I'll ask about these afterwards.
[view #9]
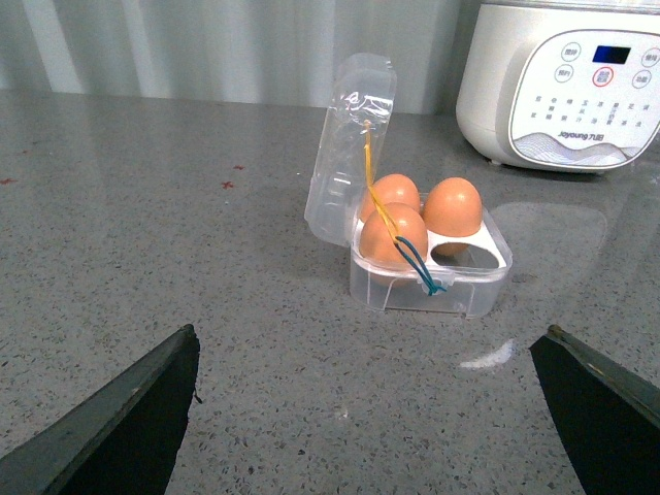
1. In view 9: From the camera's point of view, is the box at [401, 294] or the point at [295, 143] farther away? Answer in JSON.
{"answer": "point at [295, 143]"}
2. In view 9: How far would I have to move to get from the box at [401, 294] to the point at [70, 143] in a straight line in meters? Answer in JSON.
{"answer_m": 0.449}
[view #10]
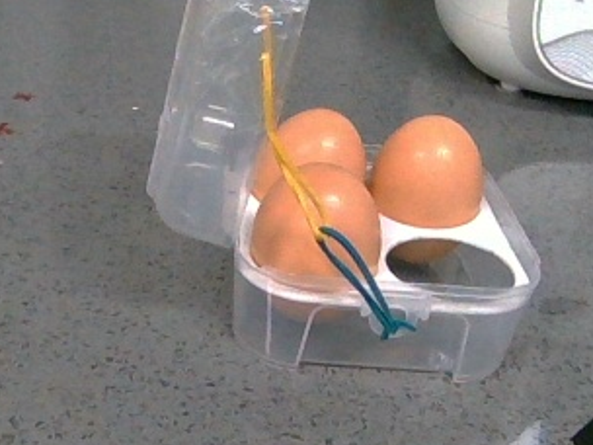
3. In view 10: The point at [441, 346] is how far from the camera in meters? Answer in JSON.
{"answer_m": 0.251}
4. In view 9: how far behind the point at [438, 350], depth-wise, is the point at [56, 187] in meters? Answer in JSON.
{"answer_m": 0.151}
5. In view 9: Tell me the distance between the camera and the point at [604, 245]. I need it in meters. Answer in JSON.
{"answer_m": 0.340}
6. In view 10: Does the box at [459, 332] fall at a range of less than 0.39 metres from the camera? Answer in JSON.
{"answer": true}
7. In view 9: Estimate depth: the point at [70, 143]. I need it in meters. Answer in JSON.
{"answer_m": 0.482}
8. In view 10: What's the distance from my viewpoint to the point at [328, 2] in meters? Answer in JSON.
{"answer_m": 0.688}
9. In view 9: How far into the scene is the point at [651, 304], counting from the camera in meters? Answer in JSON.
{"answer_m": 0.274}
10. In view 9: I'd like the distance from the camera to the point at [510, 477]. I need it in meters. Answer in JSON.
{"answer_m": 0.168}
